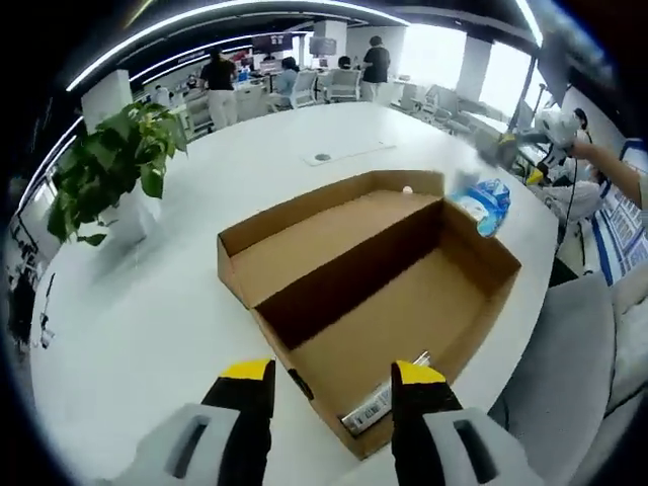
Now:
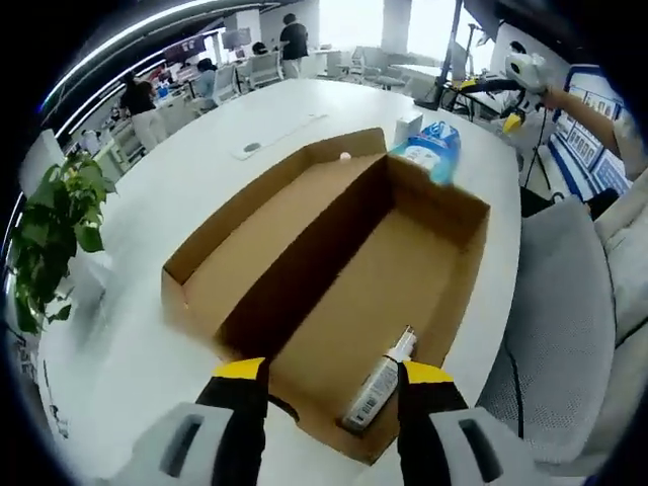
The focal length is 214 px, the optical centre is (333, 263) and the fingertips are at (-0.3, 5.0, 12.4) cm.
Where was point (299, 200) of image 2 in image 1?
[357, 218]
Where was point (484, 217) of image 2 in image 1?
[513, 274]
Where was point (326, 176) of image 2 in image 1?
[386, 203]
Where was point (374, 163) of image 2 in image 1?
[431, 203]
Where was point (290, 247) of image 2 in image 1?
[340, 257]
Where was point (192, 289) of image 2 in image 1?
[239, 263]
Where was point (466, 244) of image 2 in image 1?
[492, 294]
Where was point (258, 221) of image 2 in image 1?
[315, 225]
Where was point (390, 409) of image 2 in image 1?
[388, 414]
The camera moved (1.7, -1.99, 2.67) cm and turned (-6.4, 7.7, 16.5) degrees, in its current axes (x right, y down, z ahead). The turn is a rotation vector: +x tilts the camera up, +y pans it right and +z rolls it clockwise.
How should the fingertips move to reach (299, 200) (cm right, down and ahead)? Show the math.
In image 1: (357, 218)
Lens distortion: too large to triangulate
Depth: about 24.6 cm
Right of the camera: about -4.2 cm
Down from the camera: about -7.5 cm
From the fingertips = (right, down, depth) - fingertips = (-4.2, -7.5, 24.6) - (-0.3, 5.0, 12.4) = (-3.9, -12.5, 12.2) cm
Would closing now pinch that exact spot? no
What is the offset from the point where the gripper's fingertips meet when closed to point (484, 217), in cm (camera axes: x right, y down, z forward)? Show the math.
In image 1: (513, 274)
Lens distortion: too large to triangulate
Depth: about 21.5 cm
Right of the camera: about 18.9 cm
Down from the camera: about -5.9 cm
From the fingertips = (right, down, depth) - fingertips = (18.9, -5.9, 21.5) - (-0.3, 5.0, 12.4) = (19.2, -10.9, 9.1) cm
Would closing now pinch that exact spot? no
